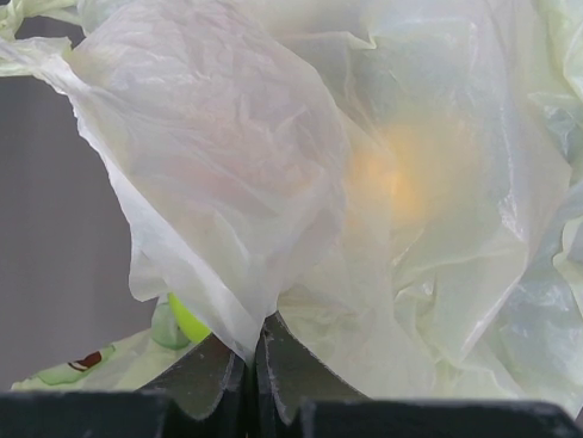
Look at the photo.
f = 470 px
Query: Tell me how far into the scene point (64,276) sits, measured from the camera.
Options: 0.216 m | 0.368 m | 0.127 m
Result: 0.368 m
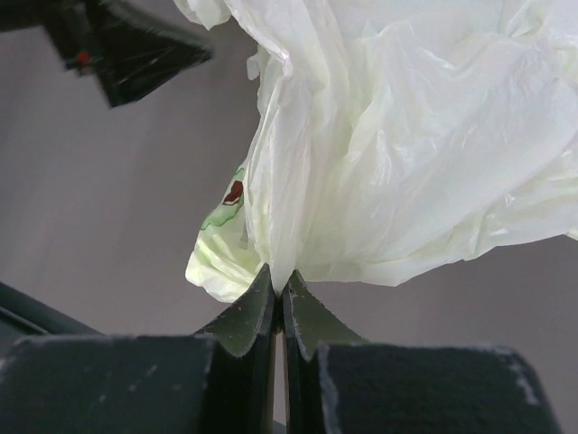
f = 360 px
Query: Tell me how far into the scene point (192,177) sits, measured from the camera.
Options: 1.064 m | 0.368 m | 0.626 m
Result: 0.368 m
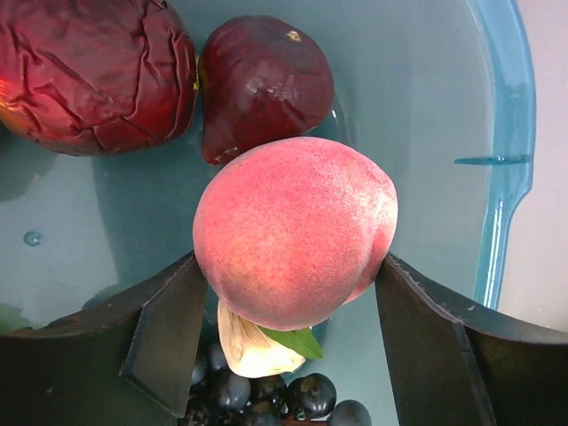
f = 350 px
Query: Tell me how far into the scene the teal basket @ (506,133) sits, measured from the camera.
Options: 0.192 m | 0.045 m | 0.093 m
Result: 0.192 m
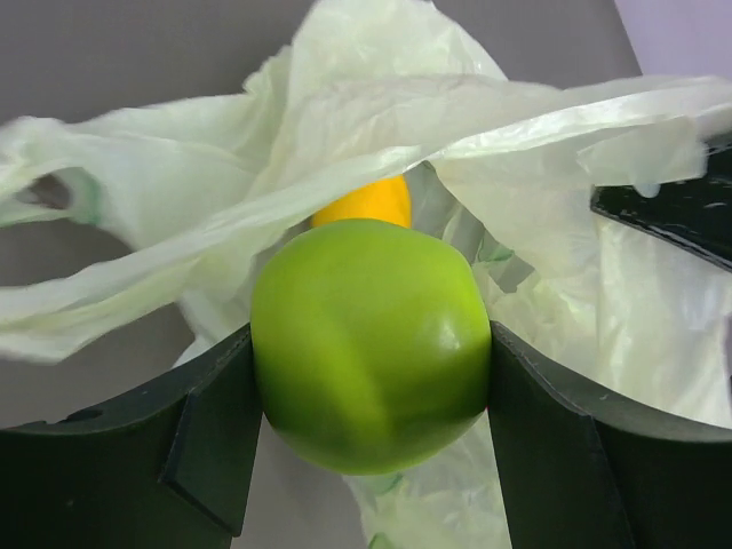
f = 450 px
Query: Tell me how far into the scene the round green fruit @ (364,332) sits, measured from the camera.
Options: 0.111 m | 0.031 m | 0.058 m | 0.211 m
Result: 0.111 m
